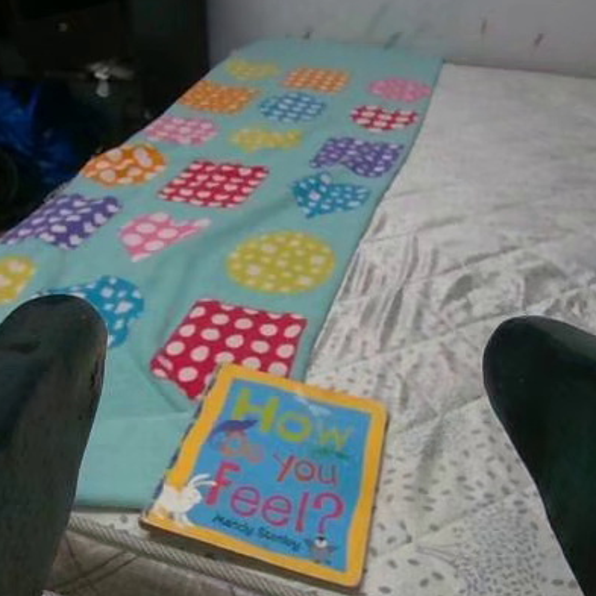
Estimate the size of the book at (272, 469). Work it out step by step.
Real size ~ 17.4 cm
Opposite edges: (182, 442), (373, 499)
Apparent size = sqrt((373 - 182)**2 + (499 - 442)**2) = 199 px
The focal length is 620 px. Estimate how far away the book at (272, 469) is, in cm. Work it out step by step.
Depth = focal length * real size / apparent size = 620 * 17.4 / 199 = 54.2 cm
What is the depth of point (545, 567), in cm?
46.9
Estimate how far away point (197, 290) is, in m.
0.746
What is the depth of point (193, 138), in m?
1.109
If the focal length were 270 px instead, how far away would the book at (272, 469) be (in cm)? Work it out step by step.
Depth = focal length * real size / apparent size = 270 * 17.4 / 199 = 23.6 cm
